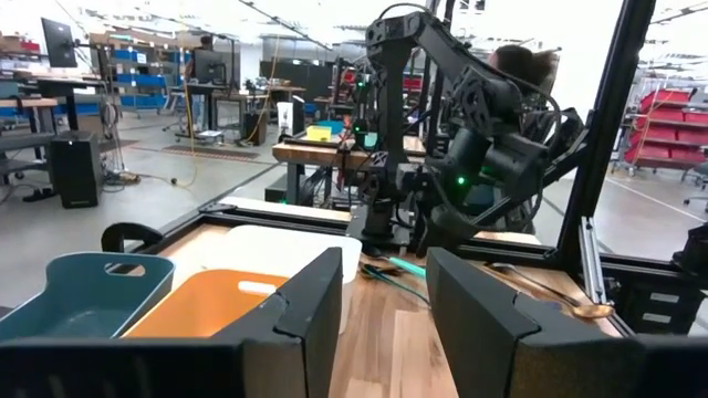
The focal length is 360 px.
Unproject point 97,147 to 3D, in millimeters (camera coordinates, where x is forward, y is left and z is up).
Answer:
(3130, 2279, 479)

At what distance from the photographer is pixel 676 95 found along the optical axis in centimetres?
472.5

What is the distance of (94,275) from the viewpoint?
1.428 ft

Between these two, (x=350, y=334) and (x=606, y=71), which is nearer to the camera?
(x=350, y=334)

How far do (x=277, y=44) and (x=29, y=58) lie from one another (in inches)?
105.78

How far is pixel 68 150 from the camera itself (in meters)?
2.894

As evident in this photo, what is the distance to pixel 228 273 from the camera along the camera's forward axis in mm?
423

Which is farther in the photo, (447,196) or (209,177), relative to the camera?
(209,177)

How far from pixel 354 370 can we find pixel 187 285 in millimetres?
209

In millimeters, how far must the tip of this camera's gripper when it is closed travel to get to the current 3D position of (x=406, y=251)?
598

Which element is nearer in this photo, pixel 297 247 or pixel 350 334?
pixel 350 334

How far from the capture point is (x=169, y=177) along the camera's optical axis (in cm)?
391.8

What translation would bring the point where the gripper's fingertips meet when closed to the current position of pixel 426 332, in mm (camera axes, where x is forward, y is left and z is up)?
(363, -83, -153)

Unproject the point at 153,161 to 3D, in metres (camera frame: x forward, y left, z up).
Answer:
(4.464, 2.544, 0.500)

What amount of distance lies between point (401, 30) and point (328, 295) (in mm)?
597

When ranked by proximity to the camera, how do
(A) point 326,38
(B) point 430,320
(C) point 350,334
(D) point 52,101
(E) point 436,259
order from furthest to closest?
(A) point 326,38 → (D) point 52,101 → (B) point 430,320 → (C) point 350,334 → (E) point 436,259

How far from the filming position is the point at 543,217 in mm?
3392

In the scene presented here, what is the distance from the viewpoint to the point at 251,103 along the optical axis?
5.423 m

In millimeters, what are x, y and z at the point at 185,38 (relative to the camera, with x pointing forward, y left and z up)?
(5015, 2412, 2311)

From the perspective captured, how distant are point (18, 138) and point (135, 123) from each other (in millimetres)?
2638

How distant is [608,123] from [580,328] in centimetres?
68.1

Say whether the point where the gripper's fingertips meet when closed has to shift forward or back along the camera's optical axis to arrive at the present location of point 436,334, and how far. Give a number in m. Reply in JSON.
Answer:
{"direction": "forward", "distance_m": 0.360}

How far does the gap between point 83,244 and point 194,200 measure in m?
1.031

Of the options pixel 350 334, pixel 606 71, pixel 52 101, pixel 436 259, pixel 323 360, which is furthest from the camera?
pixel 52 101

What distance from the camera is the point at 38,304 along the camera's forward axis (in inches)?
15.60

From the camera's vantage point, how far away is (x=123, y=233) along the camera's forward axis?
604mm

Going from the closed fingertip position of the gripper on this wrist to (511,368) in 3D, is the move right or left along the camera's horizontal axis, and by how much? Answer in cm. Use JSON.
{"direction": "right", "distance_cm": 1.7}
